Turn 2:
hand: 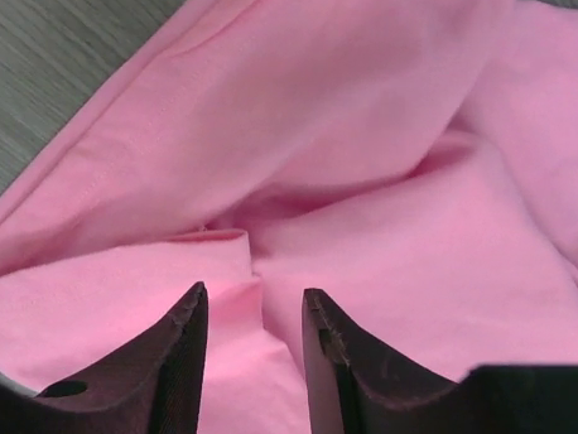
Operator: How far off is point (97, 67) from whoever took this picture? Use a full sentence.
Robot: Point (97, 67) has a depth from the camera of 184 mm.
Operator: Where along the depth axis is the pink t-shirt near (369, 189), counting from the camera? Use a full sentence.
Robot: Seen from the camera, the pink t-shirt near (369, 189) lies at a depth of 208 mm.
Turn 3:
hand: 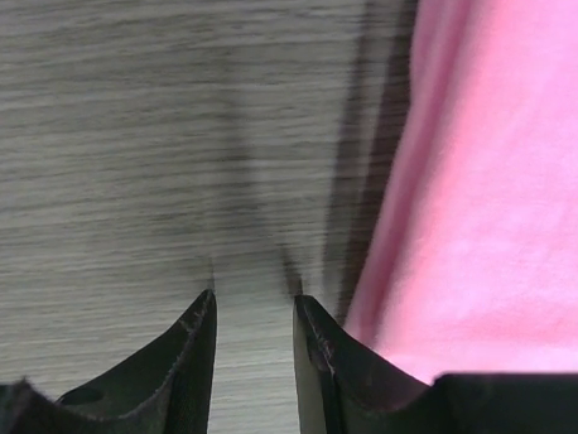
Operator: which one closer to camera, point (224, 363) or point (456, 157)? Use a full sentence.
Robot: Out of point (224, 363) and point (456, 157), closest to the camera is point (456, 157).
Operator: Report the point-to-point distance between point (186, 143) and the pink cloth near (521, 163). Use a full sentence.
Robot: The straight-line distance between point (186, 143) and the pink cloth near (521, 163) is 92 mm.
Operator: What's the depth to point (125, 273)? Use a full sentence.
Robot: The estimated depth of point (125, 273) from the camera is 143 mm.
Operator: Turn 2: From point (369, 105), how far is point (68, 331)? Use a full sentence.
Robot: As the crow flies, point (369, 105) to point (68, 331) is 163 mm.
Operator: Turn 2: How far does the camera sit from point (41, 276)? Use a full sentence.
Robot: The camera is separated from point (41, 276) by 192 mm.
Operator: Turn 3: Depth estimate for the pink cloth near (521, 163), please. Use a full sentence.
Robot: The distance from the camera to the pink cloth near (521, 163) is 140 mm.
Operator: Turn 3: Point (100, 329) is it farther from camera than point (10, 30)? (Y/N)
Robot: Y
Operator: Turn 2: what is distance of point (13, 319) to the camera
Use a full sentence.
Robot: Along the camera's viewing axis, point (13, 319) is 201 mm out.
